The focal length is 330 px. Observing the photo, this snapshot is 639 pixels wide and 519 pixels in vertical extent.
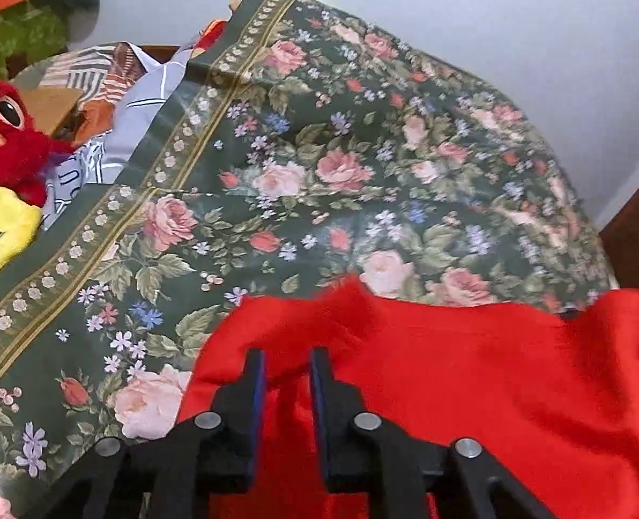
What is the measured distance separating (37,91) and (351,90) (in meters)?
0.57

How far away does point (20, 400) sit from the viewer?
107 millimetres

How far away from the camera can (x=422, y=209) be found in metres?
0.29

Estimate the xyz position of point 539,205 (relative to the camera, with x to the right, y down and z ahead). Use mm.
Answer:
(303, -77, 373)

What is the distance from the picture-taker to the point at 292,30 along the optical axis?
338 mm

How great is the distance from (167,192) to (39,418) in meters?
0.22

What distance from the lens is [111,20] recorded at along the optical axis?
87.4 cm

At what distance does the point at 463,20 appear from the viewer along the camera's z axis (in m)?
0.93

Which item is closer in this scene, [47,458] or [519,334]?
[47,458]

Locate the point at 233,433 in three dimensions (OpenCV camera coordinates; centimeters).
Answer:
(-2.1, 4.3, 7.2)

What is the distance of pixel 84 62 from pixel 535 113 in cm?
173.1

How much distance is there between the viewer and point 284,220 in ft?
0.94

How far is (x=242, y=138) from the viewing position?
0.32 meters

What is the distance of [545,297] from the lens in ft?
0.79

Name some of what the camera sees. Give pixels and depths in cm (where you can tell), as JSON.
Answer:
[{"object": "dark floral bedspread", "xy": [316, 182], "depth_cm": 35.3}, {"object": "large red garment", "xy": [476, 375]}]

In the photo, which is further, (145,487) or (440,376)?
(440,376)

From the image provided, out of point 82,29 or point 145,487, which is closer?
point 145,487

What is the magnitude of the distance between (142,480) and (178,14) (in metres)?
1.42
